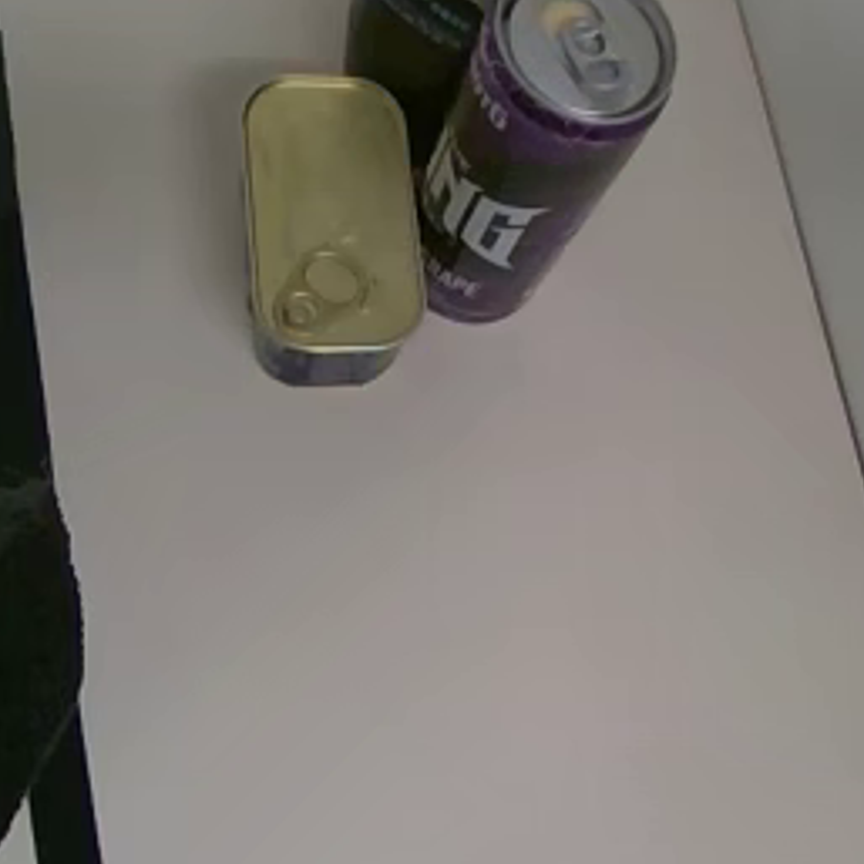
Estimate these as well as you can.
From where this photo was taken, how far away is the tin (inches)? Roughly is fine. 17
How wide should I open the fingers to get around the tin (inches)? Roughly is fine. 2
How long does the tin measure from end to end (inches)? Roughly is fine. 4
